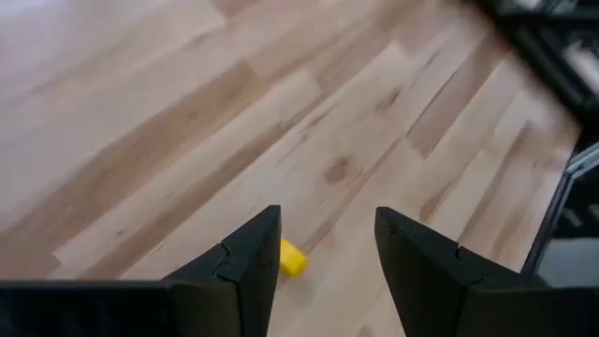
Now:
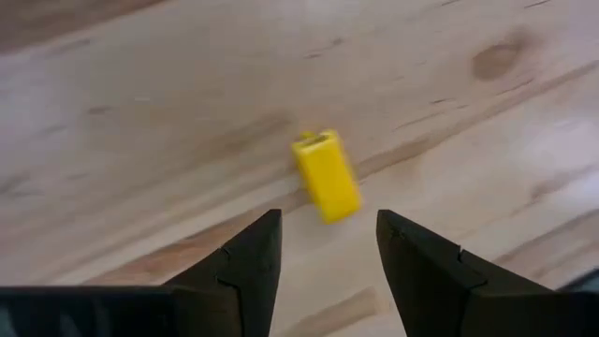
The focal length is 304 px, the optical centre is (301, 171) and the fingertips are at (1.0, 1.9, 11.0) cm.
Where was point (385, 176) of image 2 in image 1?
[320, 248]
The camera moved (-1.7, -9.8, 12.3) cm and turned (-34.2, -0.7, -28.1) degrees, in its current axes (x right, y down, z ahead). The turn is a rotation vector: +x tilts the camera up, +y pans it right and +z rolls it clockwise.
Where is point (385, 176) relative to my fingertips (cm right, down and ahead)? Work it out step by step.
In image 1: (320, 248)
Lens distortion: small
Without the rotation = (320, 248) rotated by (34.2, 0.7, 28.1) degrees = (330, 69)
Disparity in y = 69 - 176 = -107 px
Pixels from centre = 69 - 171 = -102 px
Depth = (focal length * move down - pixels from centre * move ahead) / disparity = (304 * (-9.8) - (-102) * 12.3) / (-107) = (-2979.2 - (-1254.6)) / (-107) = -1724.6 / (-107) = 16.1 cm
Right of the camera = (x - centre x) * depth / focal length = (385 - 301) * 16.1 / 304 = 4.4 cm
Down from the camera = (y - centre y) * depth / focal length = (176 - 171) * 16.1 / 304 = 0.3 cm
Offset = (right, down, depth) - fingertips = (4.4, 0.3, 16.1) - (1.0, 1.9, 11.0) = (3.4, -1.6, 5.1) cm
Between the fingers? no
